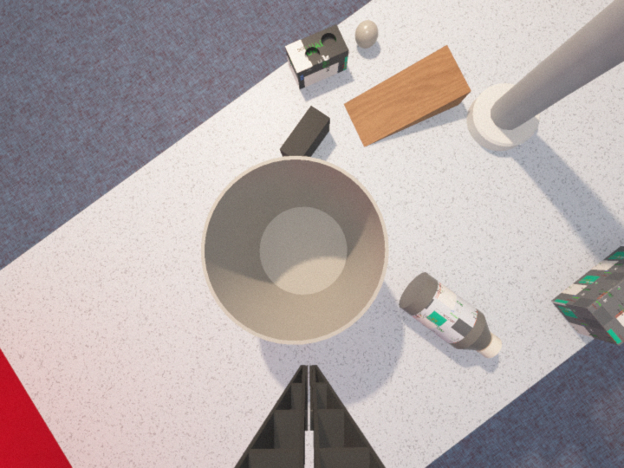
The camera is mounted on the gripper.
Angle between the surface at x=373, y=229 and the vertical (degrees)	7
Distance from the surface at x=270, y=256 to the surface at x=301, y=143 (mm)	159
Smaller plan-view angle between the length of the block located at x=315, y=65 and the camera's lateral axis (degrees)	23
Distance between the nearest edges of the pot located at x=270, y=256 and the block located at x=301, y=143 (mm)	42
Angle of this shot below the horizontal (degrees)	85
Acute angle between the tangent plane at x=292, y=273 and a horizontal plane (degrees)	0
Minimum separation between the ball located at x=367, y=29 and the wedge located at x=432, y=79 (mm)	55
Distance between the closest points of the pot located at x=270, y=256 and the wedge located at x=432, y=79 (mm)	107
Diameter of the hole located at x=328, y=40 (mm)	21
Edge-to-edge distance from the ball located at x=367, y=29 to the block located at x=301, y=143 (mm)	123
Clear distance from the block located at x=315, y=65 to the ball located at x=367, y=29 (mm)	24
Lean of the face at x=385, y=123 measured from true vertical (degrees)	77
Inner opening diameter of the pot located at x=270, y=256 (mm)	168
